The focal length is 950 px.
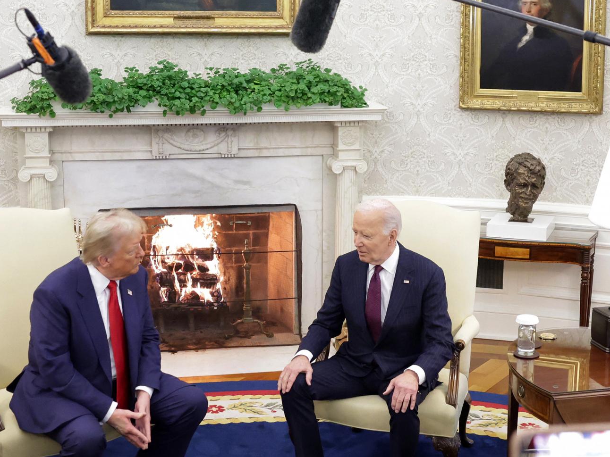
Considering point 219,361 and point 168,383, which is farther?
point 219,361

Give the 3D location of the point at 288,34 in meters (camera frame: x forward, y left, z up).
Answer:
(6.35, 0.11, 1.31)

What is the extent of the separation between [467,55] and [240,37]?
5.06 feet

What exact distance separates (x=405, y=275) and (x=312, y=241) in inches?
86.0

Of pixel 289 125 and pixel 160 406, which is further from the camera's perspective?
pixel 289 125

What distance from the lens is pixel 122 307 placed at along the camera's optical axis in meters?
4.35

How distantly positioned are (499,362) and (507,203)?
1082 mm

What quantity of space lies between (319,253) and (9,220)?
242 cm

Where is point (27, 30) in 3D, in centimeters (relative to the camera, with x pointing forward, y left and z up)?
(620, 178, 128)

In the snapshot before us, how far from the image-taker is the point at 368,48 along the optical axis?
6471mm

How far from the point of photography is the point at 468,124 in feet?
21.3

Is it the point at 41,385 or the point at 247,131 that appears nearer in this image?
the point at 41,385

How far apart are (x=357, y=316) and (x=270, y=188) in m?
2.13

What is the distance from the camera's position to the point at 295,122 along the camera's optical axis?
6.33 meters

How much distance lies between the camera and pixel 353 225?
4456 mm

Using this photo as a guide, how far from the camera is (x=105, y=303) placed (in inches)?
169

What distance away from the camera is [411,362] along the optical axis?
4438 mm

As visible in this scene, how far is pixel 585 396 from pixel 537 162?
252 centimetres

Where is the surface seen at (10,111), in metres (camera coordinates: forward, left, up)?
(6.20, 1.87, 0.75)

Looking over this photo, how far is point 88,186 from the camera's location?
629 centimetres

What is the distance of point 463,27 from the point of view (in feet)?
20.6
